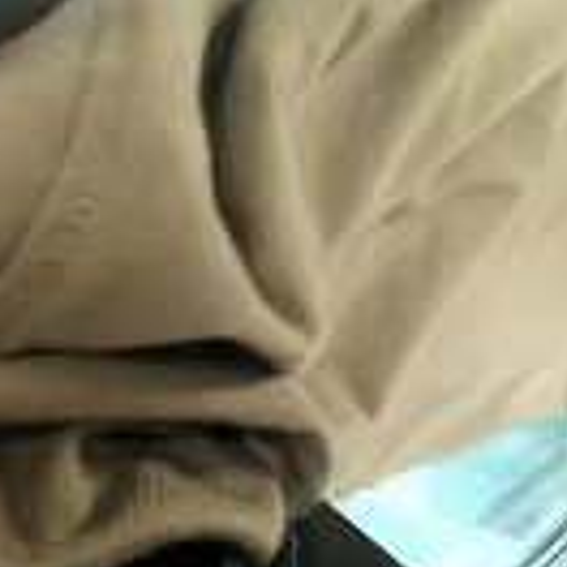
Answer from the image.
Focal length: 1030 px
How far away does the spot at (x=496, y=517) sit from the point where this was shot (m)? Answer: 0.486
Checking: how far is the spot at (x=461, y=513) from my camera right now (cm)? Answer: 44.8
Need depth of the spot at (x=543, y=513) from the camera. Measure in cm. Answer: 54.7
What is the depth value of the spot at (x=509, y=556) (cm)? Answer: 51.6
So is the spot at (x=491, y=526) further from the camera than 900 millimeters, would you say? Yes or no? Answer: No.
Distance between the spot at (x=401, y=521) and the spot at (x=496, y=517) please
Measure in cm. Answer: 10.6
